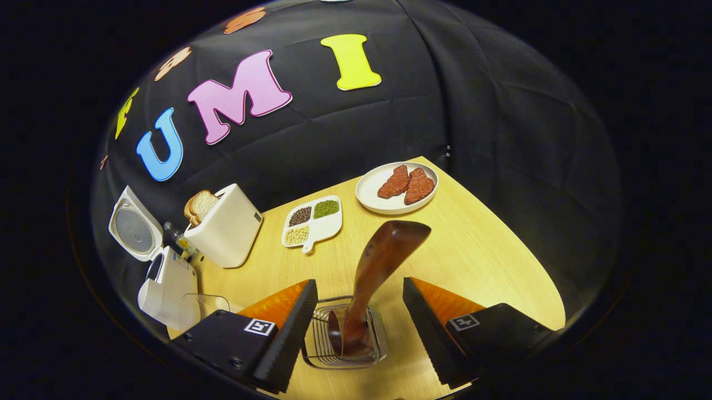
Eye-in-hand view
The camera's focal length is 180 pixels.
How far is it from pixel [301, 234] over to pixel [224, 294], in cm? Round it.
28 centimetres
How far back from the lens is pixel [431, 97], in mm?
563 millimetres
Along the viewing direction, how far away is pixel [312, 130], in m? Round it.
0.54 metres
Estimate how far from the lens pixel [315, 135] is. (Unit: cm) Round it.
56 centimetres
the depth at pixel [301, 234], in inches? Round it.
15 inches
